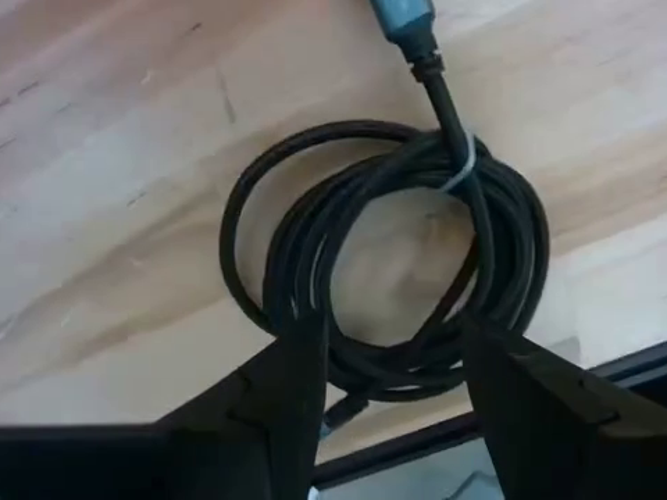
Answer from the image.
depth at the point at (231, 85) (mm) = 113
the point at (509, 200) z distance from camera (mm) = 125
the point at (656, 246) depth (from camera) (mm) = 155
